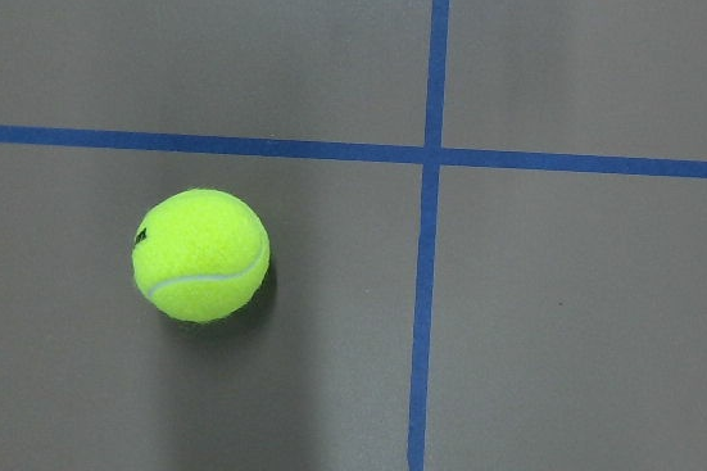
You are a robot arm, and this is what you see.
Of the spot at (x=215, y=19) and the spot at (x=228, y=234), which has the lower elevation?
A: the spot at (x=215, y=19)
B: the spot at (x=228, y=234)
A
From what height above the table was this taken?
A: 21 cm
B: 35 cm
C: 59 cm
B
